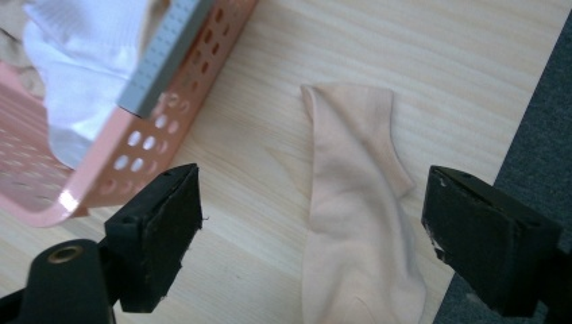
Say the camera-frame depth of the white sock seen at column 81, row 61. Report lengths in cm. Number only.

20.8

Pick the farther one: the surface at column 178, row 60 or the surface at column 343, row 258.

surface at column 343, row 258

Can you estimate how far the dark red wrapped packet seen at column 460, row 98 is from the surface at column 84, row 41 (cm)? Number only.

dark red wrapped packet not found

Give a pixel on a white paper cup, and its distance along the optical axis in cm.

not visible

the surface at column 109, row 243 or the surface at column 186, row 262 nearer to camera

surface at column 109, row 243

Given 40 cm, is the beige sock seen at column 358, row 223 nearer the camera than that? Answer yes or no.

yes

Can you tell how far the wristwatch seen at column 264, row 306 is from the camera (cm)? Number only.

not in frame

